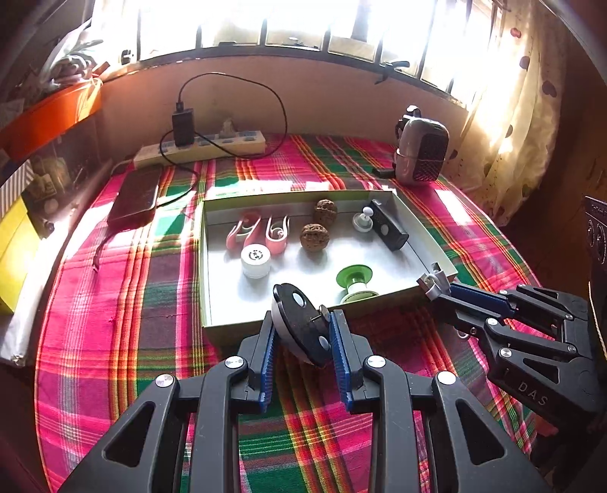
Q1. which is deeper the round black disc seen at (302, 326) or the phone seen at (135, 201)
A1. phone

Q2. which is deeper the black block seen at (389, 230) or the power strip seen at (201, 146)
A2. power strip

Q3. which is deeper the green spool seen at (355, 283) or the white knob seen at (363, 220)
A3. white knob

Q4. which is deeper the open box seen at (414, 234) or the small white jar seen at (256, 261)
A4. open box

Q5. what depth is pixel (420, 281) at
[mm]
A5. 158

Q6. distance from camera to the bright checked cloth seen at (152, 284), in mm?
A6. 190

